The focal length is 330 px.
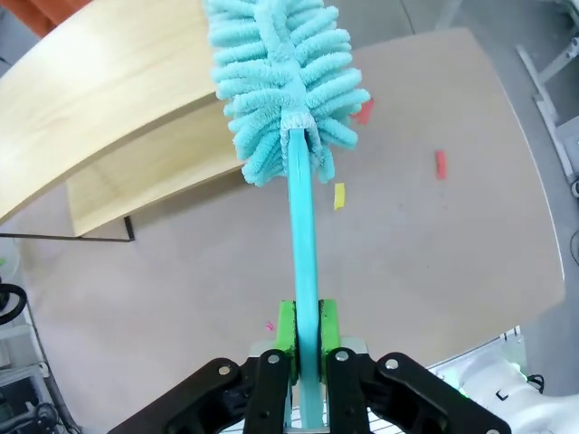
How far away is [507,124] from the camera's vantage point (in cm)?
51.0

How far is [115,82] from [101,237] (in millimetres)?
470

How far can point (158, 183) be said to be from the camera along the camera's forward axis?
0.422 meters

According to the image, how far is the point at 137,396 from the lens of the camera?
0.585 meters

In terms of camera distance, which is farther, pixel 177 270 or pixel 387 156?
pixel 177 270

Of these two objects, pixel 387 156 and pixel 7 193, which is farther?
pixel 387 156

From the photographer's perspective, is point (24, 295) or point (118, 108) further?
point (24, 295)

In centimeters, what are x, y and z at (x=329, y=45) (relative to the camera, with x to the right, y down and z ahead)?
(1.9, -8.0, 13.1)

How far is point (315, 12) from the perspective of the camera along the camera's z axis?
0.133 metres

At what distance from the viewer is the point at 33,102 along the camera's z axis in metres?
0.256

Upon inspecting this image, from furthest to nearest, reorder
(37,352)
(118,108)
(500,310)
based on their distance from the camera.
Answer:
(37,352), (500,310), (118,108)

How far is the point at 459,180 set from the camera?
521mm

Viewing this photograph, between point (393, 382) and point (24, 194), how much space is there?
34.3 cm

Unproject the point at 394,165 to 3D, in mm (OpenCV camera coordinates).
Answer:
(185, -102, 537)

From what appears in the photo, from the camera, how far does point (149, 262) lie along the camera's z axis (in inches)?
23.28

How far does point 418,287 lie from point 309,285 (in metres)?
0.457

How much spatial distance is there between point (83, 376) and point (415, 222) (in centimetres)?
79.4

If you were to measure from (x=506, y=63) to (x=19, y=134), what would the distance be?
190.5 cm

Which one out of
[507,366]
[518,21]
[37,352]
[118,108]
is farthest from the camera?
[37,352]

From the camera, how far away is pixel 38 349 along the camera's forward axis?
1598mm

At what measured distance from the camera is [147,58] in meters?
0.234

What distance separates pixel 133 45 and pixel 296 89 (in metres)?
0.206

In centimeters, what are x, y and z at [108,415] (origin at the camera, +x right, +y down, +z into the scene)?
(-42.6, 45.4, 59.5)
